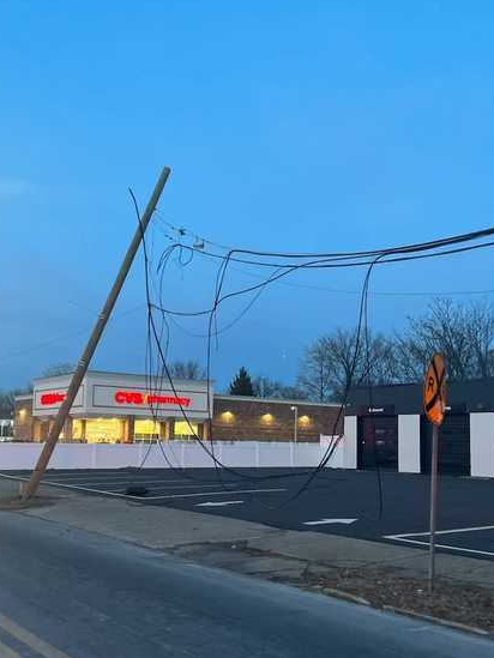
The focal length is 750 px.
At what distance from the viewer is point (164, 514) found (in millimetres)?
17308

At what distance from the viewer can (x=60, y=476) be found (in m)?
30.6

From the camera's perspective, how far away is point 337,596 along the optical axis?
8729mm

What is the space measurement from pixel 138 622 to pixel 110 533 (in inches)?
291

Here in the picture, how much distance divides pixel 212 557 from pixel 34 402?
145 feet

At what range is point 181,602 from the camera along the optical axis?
804 centimetres

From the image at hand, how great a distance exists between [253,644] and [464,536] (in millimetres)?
8836

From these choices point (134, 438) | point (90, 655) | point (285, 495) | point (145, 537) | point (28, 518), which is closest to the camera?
point (90, 655)

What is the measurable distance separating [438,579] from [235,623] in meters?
3.74

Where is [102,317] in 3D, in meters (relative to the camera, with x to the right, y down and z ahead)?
(-3.84, -0.30, 19.91)

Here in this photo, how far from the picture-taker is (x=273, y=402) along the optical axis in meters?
57.4

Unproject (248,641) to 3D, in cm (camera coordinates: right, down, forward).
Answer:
(2, 277, 647)

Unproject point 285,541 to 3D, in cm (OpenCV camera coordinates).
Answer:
(70, 383, 1328)

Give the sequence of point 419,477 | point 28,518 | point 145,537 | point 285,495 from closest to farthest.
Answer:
1. point 145,537
2. point 28,518
3. point 285,495
4. point 419,477

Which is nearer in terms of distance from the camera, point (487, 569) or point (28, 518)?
point (487, 569)

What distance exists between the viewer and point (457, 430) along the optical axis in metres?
38.7

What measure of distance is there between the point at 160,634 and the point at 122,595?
1833 mm

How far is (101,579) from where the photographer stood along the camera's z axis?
9191mm

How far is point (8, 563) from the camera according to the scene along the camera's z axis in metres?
9.97

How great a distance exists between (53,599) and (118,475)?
82.2ft

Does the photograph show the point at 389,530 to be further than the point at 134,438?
No

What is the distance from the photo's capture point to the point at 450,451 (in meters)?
38.8

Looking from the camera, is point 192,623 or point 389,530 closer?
point 192,623
